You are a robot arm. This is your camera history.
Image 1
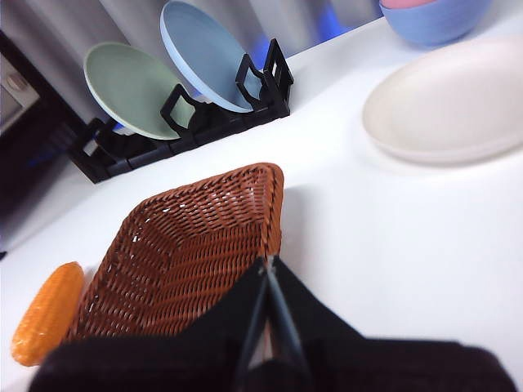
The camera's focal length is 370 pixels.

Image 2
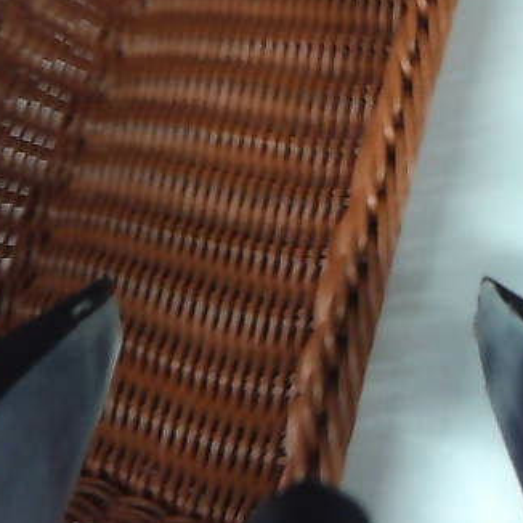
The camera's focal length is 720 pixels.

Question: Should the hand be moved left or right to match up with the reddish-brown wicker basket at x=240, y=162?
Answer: Left.

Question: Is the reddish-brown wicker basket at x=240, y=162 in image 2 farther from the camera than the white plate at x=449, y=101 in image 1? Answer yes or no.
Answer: No.

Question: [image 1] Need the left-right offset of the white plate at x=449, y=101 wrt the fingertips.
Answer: 20.2 centimeters to the right.

